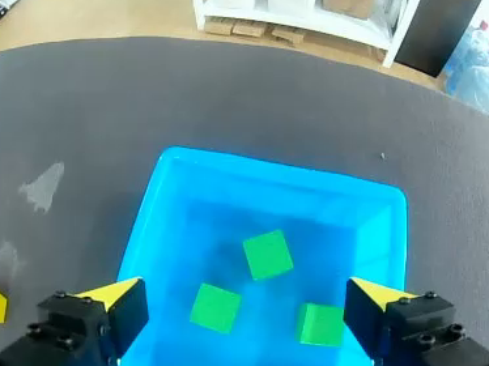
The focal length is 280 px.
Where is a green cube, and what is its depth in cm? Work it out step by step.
Position in the image: (268, 256)
Edge pixels: (248, 261), (288, 248)
Span in pixels = sqrt((288 - 248)**2 + (261 - 248)**2) = 42 px
Real span ~ 2.9 cm
Depth = focal length * real span / span in pixels = 280 * 2.9 / 42 = 19.3 cm
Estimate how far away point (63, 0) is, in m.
1.77
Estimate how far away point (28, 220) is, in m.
0.23
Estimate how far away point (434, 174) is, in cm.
25.3
